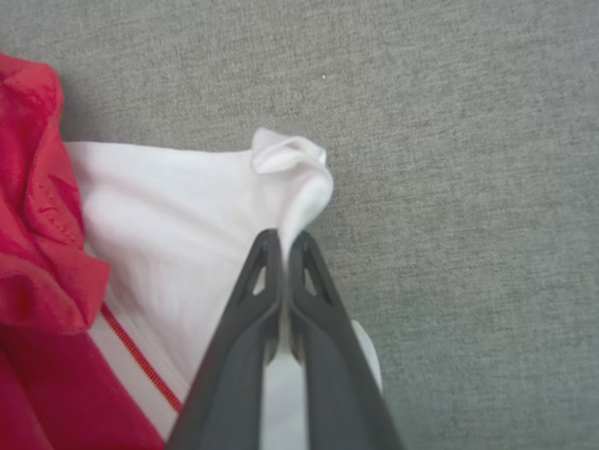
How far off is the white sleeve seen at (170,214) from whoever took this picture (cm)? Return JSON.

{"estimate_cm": 12.7}

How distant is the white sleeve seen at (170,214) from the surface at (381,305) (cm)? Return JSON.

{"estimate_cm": 7.2}

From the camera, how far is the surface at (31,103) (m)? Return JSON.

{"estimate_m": 0.133}

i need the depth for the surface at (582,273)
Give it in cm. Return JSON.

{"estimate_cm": 12.3}

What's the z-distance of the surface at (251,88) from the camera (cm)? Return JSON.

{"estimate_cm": 14.0}

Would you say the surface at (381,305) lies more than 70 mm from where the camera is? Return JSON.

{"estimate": true}

